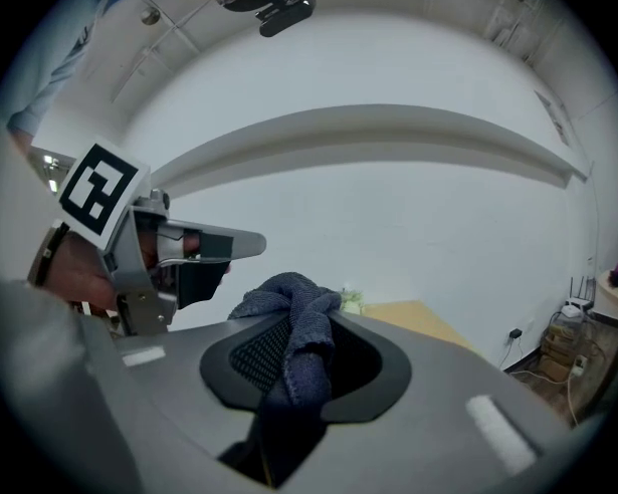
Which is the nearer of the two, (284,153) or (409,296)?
(409,296)

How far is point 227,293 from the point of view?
2.314 ft

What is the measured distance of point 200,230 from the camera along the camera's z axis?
0.104 metres

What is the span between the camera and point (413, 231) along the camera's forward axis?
524mm

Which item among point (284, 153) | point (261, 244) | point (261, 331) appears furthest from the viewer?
point (284, 153)

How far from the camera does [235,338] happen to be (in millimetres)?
65

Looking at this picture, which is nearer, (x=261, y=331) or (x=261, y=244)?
(x=261, y=331)

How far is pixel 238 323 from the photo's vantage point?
81mm

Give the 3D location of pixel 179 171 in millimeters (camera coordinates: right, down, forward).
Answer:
(-833, -477, 731)

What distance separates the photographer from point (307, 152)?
61.3cm

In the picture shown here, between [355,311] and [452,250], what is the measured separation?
0.487 metres

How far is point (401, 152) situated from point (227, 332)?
2.564 ft

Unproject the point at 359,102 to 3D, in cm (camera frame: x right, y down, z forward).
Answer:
(18.0, -51.7, 39.9)

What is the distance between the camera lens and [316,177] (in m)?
0.606

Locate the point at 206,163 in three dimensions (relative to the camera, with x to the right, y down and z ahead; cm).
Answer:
(-60.2, -48.5, 71.7)

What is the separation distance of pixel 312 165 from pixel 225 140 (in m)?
0.425

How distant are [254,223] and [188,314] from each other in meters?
0.768

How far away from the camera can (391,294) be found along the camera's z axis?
54.4 centimetres

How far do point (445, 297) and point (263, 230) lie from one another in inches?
33.10

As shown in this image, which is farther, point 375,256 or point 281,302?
point 375,256

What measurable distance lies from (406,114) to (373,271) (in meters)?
0.646

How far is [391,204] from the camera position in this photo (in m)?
0.542

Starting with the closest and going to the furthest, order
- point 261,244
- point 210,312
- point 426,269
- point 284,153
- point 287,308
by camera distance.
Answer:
point 287,308
point 261,244
point 426,269
point 284,153
point 210,312
